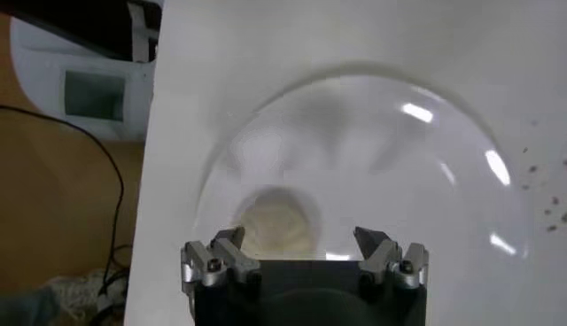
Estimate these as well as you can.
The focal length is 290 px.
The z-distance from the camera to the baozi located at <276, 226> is 10 inches.
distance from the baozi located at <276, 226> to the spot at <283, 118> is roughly 4 inches
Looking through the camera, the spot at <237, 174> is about 11 inches away.
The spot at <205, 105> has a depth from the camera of 12 inches.
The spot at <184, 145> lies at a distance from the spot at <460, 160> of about 11 inches.
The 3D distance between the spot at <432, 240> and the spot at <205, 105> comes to 11 inches.
